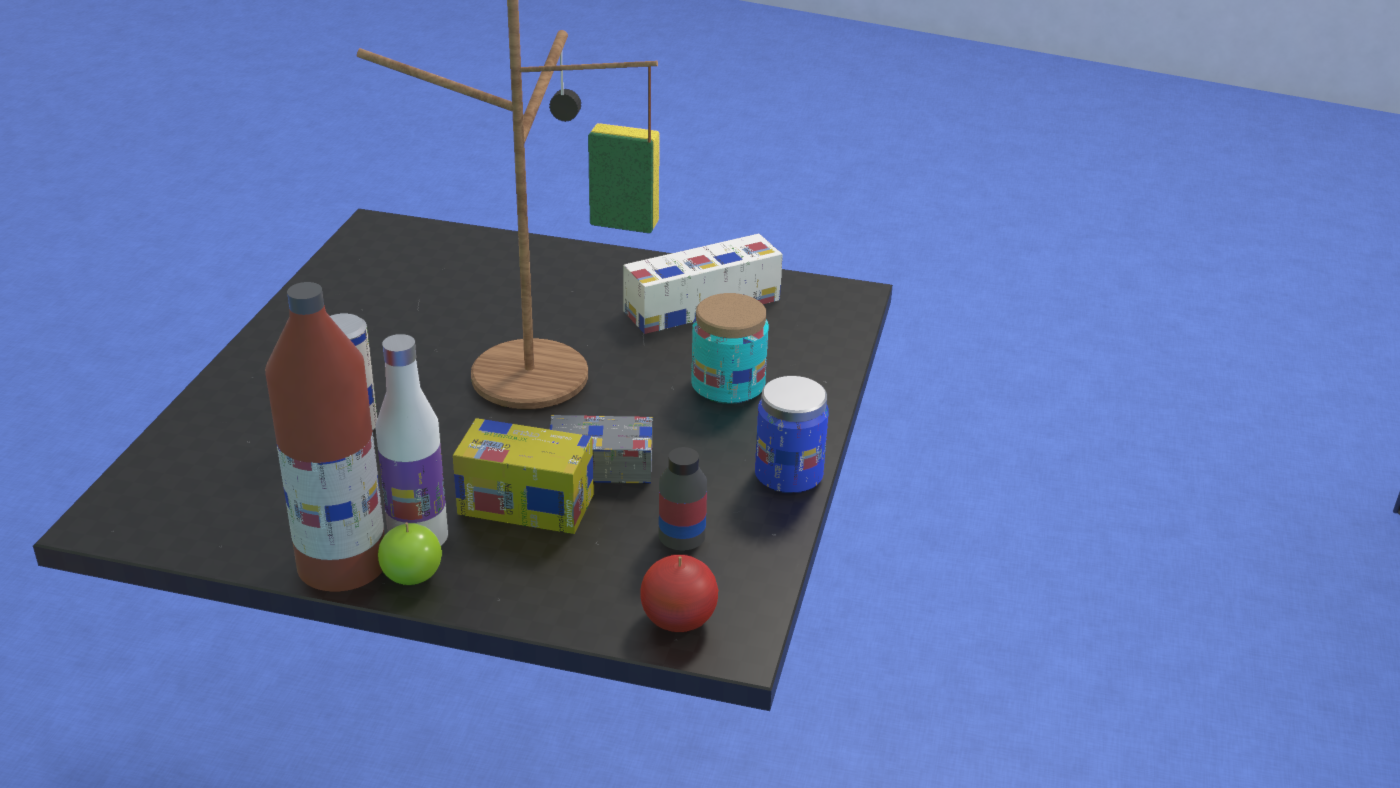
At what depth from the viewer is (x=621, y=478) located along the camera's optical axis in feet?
5.39

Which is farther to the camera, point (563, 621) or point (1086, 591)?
point (1086, 591)

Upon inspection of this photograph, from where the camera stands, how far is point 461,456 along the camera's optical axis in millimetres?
1550

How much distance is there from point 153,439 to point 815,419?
727 mm

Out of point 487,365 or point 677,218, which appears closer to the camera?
point 487,365

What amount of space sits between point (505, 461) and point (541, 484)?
4.3 centimetres

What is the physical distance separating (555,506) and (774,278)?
0.53 meters

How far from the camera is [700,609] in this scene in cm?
142.2

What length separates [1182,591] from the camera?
2.75 m

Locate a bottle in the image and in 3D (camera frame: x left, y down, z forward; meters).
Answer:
(325, 446), at (0.340, 0.048, 1.397)

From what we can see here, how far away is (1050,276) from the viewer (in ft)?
12.12

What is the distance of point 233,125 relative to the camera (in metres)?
4.30

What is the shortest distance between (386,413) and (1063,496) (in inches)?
71.79

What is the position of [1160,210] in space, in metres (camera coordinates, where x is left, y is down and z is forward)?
(-1.197, -0.477, 4.000)

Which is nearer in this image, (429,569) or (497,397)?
(429,569)

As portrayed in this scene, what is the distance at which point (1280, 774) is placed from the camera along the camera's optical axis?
2398mm

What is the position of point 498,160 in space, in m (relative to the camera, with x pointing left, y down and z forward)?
(0.544, -0.631, 4.155)

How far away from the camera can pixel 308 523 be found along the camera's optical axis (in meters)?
1.45
